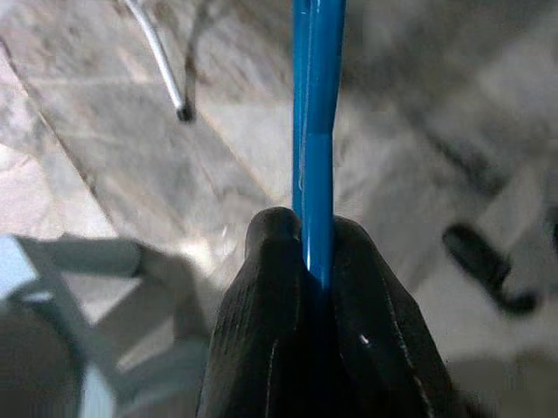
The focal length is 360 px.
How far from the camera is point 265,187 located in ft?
2.41

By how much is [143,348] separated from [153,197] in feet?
1.02

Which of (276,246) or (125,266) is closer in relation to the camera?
(276,246)

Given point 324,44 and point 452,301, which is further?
point 452,301

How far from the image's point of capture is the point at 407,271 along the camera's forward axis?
66.2 cm

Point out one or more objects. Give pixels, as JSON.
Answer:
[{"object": "blue hanger", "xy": [316, 88]}]

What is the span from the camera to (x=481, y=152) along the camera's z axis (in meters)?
0.69

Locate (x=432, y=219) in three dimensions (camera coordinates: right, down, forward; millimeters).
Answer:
(288, 19, 675)

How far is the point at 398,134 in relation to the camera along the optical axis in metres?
0.72

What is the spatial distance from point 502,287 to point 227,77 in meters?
0.70

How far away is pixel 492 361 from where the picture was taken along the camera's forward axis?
2.020 ft

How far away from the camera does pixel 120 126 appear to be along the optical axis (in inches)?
32.17

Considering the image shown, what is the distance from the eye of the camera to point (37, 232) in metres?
0.79

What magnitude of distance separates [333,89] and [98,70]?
37.94 inches

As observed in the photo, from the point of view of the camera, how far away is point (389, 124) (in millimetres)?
726

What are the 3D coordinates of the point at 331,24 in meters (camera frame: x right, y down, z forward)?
(0.010, -0.036, 0.068)

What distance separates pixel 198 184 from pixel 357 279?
724 mm

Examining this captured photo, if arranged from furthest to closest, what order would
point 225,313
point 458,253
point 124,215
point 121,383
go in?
1. point 124,215
2. point 458,253
3. point 121,383
4. point 225,313
